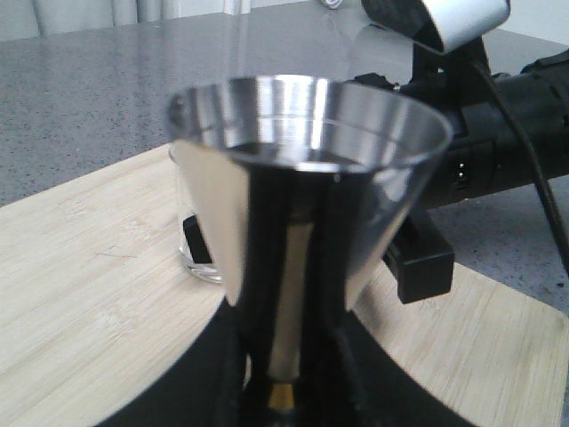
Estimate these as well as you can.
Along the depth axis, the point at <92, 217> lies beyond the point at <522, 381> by 0.05 m.
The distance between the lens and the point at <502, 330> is 0.23 m.
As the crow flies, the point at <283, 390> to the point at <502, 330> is 0.18 m.
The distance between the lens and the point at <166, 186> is 0.28 m.
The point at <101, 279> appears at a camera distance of 0.21 m.
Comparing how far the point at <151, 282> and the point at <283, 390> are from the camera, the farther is the point at <151, 282>.
